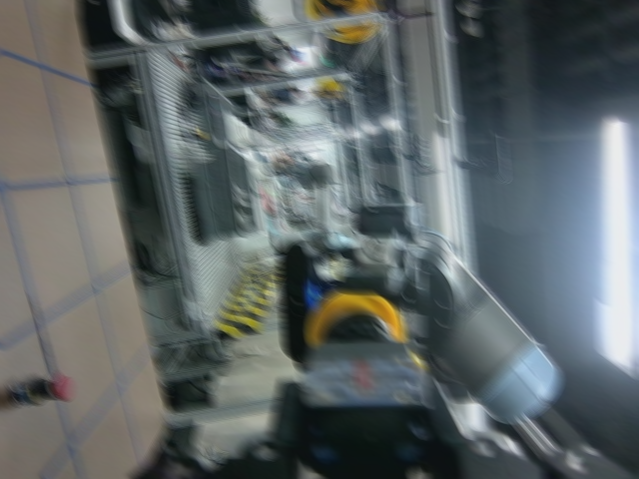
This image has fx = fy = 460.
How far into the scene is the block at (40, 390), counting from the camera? 72.0 cm
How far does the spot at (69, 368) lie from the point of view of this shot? 89.4 cm
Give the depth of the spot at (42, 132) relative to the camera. 92.6 cm
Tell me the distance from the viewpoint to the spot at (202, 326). 198.2 cm
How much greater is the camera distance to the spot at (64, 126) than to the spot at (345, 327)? 84.9 cm
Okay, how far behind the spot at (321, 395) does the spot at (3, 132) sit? 66.7 cm
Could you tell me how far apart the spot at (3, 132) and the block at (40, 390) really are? 44.6 cm
